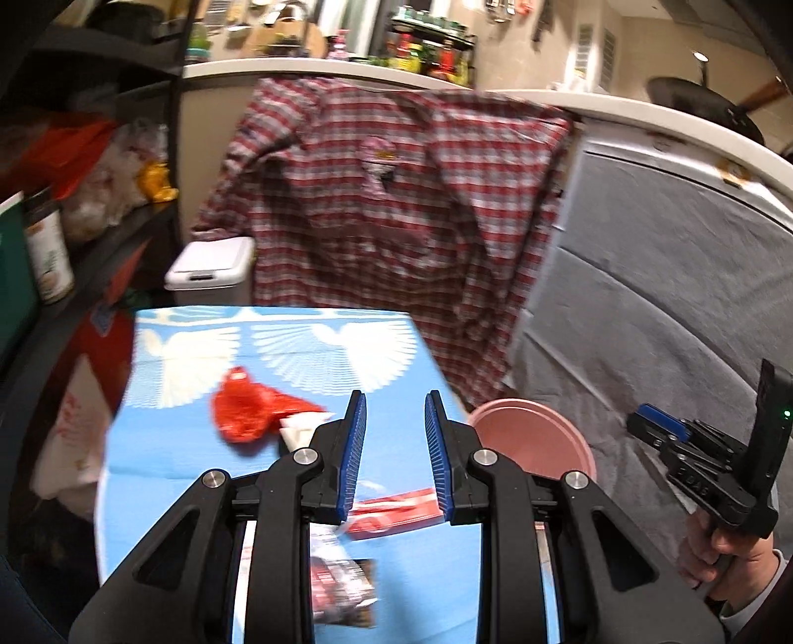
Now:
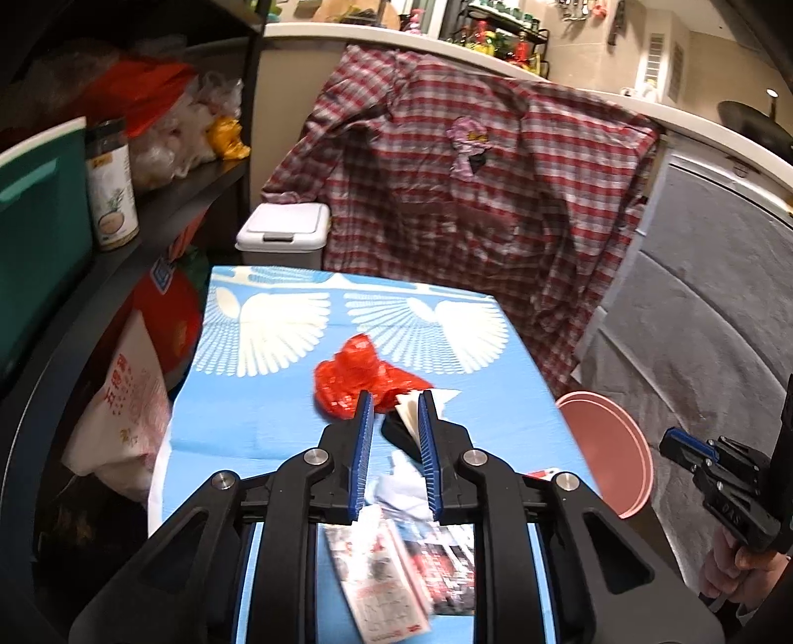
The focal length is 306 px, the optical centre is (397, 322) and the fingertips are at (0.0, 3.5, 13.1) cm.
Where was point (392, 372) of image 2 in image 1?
[277, 398]
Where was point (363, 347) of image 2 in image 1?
[239, 377]
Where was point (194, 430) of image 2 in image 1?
[126, 458]
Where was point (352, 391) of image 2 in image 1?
[235, 417]
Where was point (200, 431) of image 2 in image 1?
[129, 457]
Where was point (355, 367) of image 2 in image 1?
[234, 395]
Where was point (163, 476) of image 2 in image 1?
[104, 497]
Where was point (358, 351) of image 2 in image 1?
[234, 381]
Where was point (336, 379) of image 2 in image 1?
[222, 407]
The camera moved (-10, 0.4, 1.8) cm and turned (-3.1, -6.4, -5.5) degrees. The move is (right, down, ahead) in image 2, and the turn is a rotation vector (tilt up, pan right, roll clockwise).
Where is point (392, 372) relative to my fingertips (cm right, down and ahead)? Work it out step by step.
Same point in image 1: (277, 398)
Lens distortion: too large to triangulate
Depth ≈ 32.2 cm
Right of the camera = (x − centre x) × depth / focal length = (392 − 397) × 32.2 / 306 = -0.5 cm
Down from the camera = (y − centre y) × depth / focal length = (372 − 322) × 32.2 / 306 = 5.3 cm
From the fingertips = (right, down, depth) − fingertips = (-0.5, 5.3, 32.2) − (0.0, 3.5, 13.1) = (-0.5, 1.8, 19.1) cm
If I closed now, would that point be between the fingertips? no
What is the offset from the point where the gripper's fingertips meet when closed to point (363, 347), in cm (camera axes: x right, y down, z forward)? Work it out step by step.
Same point in image 1: (239, 377)
Lens distortion: too large to triangulate
Depth ≈ 27.2 cm
Right of the camera = (x − centre x) × depth / focal length = (363 − 397) × 27.2 / 306 = -3.0 cm
Down from the camera = (y − centre y) × depth / focal length = (347 − 322) × 27.2 / 306 = 2.2 cm
From the fingertips = (right, down, depth) − fingertips = (-3.0, 2.2, 27.2) − (0.0, 3.5, 13.1) = (-3.0, -1.3, 14.1) cm
If I closed now, would that point be between the fingertips? no
